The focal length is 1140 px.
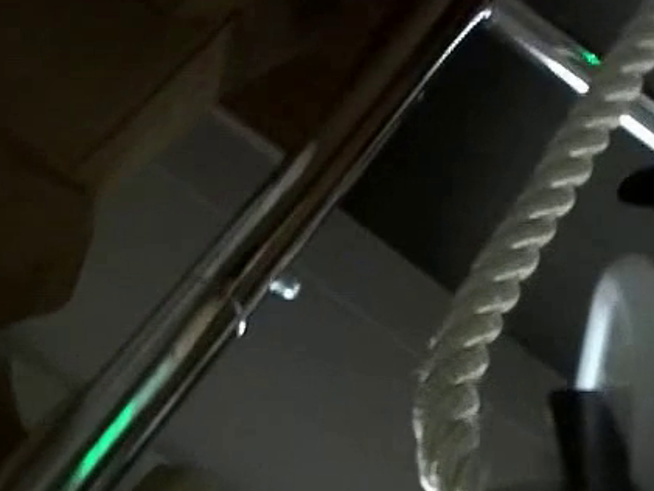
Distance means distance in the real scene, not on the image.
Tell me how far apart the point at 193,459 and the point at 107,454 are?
106.4cm

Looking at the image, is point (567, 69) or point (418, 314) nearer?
point (567, 69)

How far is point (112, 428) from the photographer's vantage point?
1.040 ft

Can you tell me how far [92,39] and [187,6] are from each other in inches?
3.72

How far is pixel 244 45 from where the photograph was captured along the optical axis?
1.142 meters

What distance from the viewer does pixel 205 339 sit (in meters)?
0.347

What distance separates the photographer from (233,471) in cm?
137.0

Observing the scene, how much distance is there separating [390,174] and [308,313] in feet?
1.699

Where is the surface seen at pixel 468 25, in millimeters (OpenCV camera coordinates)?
(61, -93, 495)

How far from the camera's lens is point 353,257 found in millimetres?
1680

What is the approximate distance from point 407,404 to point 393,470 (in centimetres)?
11.0

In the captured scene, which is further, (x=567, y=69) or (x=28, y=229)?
(x=28, y=229)

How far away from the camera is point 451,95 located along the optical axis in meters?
1.010

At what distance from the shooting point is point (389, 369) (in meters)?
1.580

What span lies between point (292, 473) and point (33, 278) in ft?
1.538

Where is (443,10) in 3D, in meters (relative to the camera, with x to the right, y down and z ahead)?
(0.050, -0.099, 0.489)

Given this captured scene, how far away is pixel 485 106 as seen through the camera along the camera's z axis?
100.0cm

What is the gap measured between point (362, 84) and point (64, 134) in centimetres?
59.8

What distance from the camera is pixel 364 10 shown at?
138.6 cm

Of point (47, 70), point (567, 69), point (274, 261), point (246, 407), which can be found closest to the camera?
point (274, 261)

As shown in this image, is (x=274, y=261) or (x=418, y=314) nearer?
(x=274, y=261)

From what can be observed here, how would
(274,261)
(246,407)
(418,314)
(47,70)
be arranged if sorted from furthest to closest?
(418,314) → (246,407) → (47,70) → (274,261)

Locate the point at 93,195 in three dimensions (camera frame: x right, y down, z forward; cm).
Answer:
(-20.3, -4.3, 102.5)
